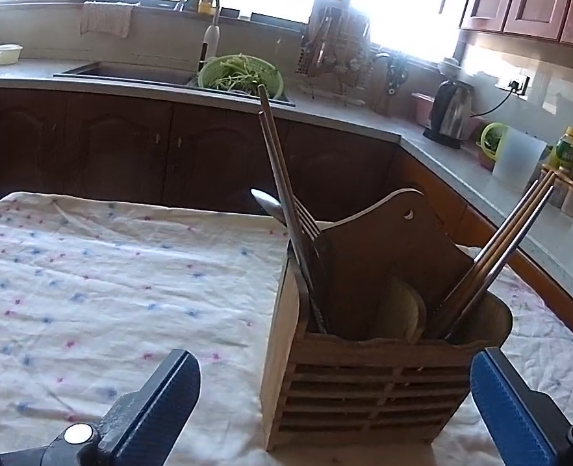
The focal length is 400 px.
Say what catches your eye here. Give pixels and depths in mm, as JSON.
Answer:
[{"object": "wooden caddy", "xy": [384, 371], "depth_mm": 231}]

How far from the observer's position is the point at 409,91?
1626 mm

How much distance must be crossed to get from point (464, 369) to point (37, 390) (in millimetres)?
315

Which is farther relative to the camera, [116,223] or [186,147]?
[186,147]

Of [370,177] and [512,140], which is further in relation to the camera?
[370,177]

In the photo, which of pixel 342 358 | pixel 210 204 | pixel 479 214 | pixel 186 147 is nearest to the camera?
pixel 342 358

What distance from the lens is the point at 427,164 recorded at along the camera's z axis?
41.47 inches

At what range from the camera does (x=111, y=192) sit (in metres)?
1.208

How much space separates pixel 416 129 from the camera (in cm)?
143.0

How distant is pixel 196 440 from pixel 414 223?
0.215 metres

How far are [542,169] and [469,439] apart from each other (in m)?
1.012

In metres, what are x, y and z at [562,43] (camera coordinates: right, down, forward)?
(0.781, -0.564, 0.864)

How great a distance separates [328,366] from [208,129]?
105.1 centimetres

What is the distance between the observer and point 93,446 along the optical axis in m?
0.067

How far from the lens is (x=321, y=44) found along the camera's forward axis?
141.8 centimetres

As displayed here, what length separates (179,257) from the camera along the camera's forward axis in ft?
1.473

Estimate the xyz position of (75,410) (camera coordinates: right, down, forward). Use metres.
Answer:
(-0.159, 0.127, 0.245)

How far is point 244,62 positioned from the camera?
4.548 feet
